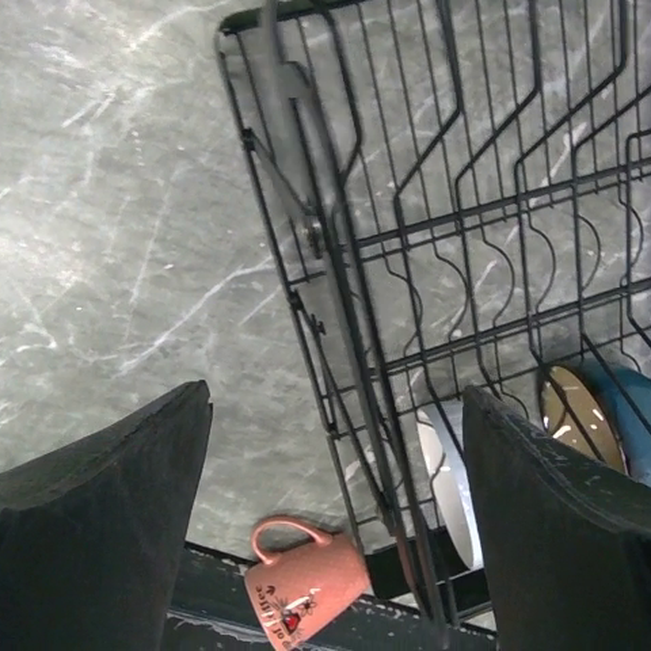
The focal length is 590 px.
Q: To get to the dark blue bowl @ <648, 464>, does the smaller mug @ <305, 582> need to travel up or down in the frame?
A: up
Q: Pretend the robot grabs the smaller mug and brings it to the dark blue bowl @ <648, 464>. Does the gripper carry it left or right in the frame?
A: right
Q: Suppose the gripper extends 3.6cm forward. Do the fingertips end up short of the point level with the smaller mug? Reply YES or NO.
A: YES.
